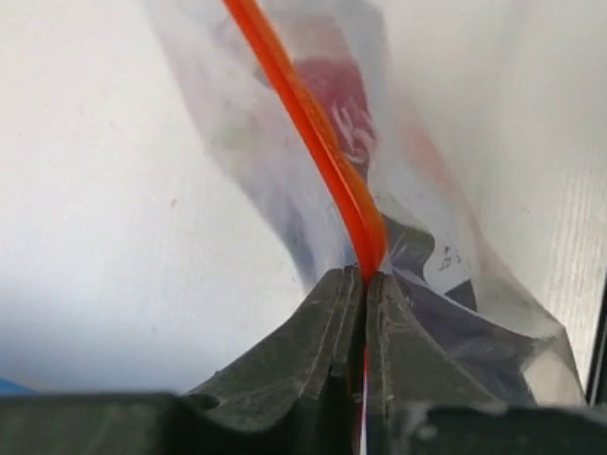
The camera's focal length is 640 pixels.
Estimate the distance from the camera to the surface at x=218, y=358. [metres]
Roughly 0.458 m from the viewpoint.
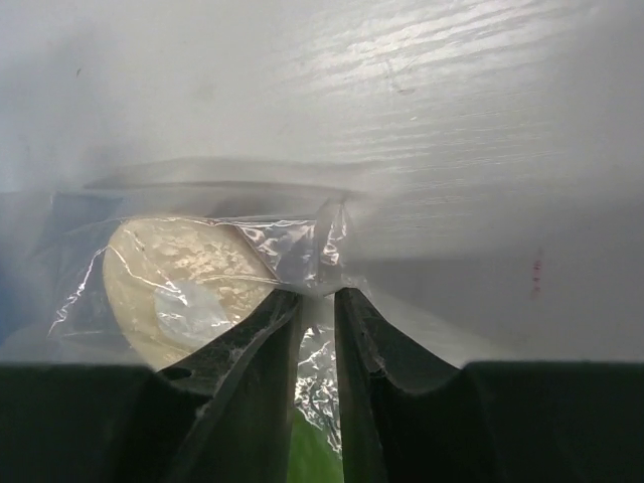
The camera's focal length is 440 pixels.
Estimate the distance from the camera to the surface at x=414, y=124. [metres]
Roughly 0.133 m from the viewpoint.
